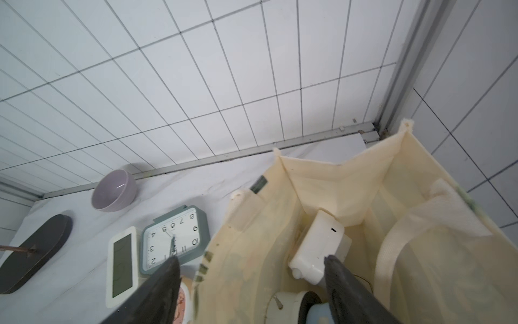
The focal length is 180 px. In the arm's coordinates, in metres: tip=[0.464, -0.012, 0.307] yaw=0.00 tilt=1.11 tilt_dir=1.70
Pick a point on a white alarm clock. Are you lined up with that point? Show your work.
White alarm clock: pixel (319, 247)
Where the gripper would land if lowered vertically: (288, 288)
Error right in the image ≈ 0.046 m
Error up in the image ≈ 0.039 m
Image right, in the arm's axes = (cos(yaw), sin(yaw)) = (cos(0.00), sin(0.00)) = (1.000, 0.000)
Image up, in the arm's axes = (-sin(yaw), cos(yaw)) = (0.000, 1.000)
Move = error right × image right + error up × image up = 0.046 × (1.000, 0.000) + 0.039 × (0.000, 1.000) = (0.046, 0.039) m
New position = tip + move = (0.464, -0.012) + (0.046, 0.039) = (0.510, 0.027) m
Length of the move = √(0.046² + 0.039²) = 0.060 m
Lined up (within 0.02 m)? 0.060 ≥ 0.02, so no
